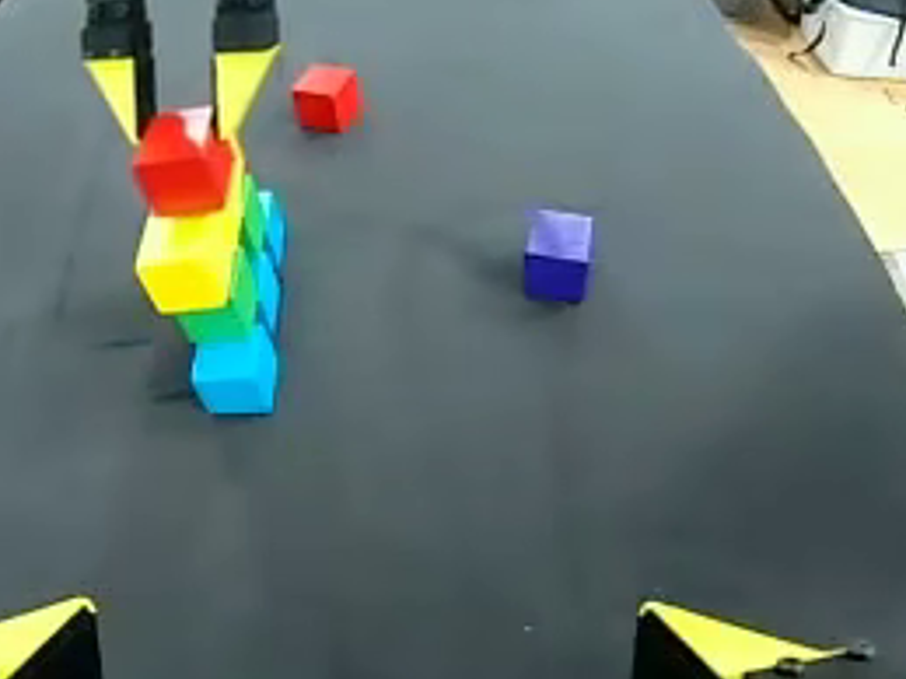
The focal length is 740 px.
Input: Sweeping your eyes across the image from right to left, which do you reach first, the red cube located at (183, 162) or the purple cube located at (557, 257)?
A) the purple cube B) the red cube
Output: A)
Input: If the robot clears objects from right to left in the image, which does it pick first, the purple cube located at (557, 257) or the red cube located at (183, 162)?
A) the purple cube B) the red cube
Output: A)
